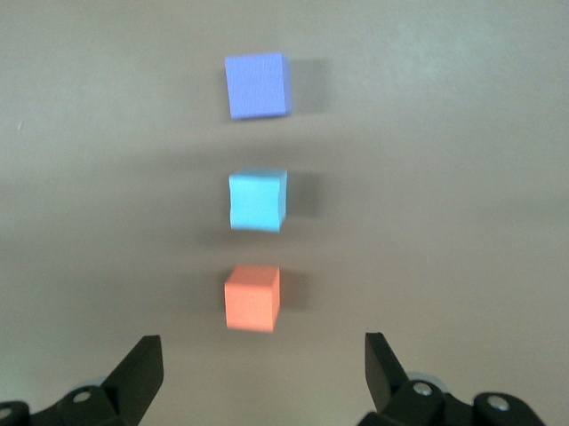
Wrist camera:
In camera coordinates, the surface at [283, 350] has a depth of 53.0 cm.
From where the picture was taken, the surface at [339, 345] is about 51.2 cm away.
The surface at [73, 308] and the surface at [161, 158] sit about 31.4 cm from each other.
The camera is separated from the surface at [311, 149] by 42.8 cm.
